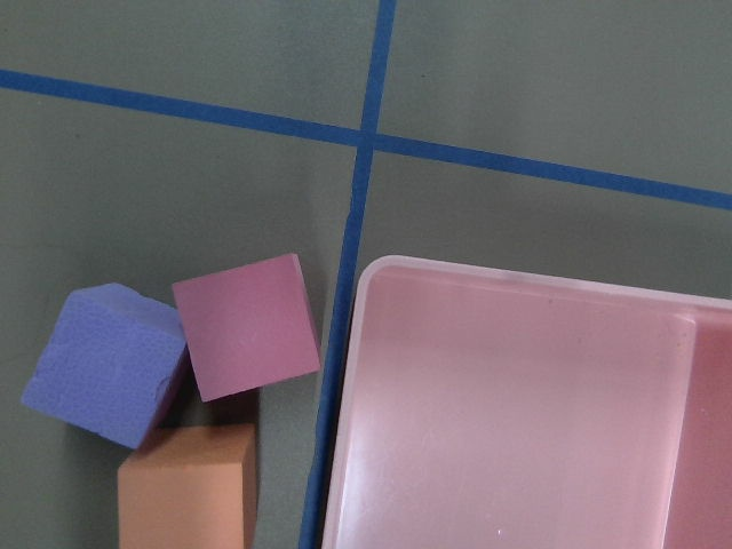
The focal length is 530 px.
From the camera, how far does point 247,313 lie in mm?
258

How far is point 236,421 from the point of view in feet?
1.043

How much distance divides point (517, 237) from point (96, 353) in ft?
0.800

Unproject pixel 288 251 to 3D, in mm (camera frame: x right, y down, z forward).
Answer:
(-46, -13, 316)

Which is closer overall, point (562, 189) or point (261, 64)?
point (261, 64)

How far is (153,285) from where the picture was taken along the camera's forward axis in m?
0.310

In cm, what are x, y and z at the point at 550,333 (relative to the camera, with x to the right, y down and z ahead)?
(11.6, 3.8, 33.2)

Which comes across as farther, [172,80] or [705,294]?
[705,294]

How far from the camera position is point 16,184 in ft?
0.985

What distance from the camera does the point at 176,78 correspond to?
30.5 centimetres

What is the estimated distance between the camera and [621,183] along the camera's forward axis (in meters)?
0.333

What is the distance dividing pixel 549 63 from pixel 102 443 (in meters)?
0.354

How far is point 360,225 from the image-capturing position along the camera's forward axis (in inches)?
12.58

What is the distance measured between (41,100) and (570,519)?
0.410 m

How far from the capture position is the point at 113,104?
0.303 metres

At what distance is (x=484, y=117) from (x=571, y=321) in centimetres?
13.9

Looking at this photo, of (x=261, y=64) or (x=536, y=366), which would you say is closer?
(x=261, y=64)

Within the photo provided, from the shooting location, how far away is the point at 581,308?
33.2 centimetres

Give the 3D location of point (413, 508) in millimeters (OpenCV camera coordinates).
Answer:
(30, 147, 330)

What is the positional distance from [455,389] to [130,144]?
0.243m
